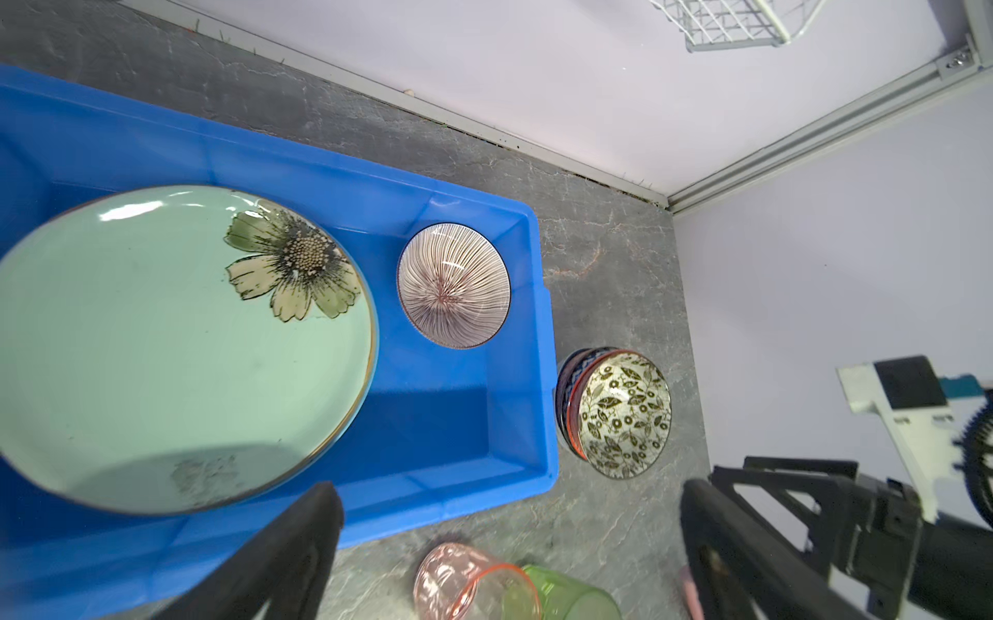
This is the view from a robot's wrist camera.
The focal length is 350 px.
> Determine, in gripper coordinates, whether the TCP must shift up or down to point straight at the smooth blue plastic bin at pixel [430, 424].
Shift down.
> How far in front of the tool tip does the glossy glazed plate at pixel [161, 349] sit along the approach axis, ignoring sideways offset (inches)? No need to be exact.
That'd be 5 in.
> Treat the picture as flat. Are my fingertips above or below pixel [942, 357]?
The fingertips appear below pixel [942, 357] in the picture.
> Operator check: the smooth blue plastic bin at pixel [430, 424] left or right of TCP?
Left, no doubt.
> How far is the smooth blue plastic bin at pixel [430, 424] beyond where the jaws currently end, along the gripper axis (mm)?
196 mm or so.
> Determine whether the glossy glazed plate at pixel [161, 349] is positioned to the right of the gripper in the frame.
no
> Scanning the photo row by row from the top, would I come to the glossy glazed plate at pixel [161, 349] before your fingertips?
Yes.
